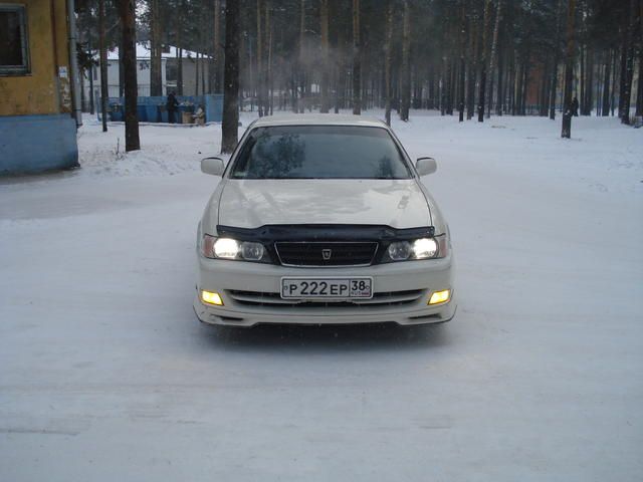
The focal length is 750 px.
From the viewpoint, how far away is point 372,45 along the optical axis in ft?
206

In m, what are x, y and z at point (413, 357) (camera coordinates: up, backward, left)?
(-0.74, -4.75, -0.58)

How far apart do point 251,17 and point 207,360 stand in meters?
58.8

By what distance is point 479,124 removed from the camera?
128 feet

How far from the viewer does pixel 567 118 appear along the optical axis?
1126 inches

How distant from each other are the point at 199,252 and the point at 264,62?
6670 cm

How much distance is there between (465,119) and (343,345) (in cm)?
4219

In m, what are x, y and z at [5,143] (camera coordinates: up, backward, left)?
(1.89, -14.45, 6.10)

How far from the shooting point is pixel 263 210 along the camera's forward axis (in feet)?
16.1

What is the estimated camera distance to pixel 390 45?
44656 millimetres

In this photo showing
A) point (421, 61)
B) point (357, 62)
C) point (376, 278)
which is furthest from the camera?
point (421, 61)

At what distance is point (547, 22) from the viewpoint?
5972 cm

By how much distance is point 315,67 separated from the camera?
63.4 metres

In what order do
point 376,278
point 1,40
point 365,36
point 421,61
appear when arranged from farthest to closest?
1. point 421,61
2. point 365,36
3. point 1,40
4. point 376,278

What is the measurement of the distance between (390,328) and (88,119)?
40.5 m

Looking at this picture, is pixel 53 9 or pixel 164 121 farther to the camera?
pixel 164 121

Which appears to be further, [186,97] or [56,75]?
[186,97]

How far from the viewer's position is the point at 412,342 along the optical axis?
5.05 m

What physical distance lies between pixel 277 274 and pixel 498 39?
56.2m

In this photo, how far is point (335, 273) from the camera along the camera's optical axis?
15.0 ft

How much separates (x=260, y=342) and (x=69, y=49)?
12334mm

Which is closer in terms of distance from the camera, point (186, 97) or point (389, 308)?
point (389, 308)
